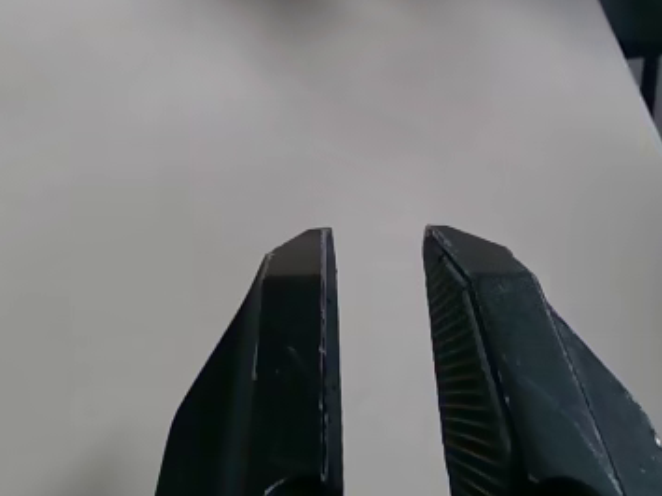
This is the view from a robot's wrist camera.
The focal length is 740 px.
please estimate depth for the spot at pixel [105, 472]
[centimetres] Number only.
12.6
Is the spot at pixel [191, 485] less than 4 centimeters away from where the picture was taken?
No.
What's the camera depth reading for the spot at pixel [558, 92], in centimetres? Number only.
24.3
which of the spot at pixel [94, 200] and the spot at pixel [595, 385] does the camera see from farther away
spot at pixel [94, 200]
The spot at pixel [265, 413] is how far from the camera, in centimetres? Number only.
6.4
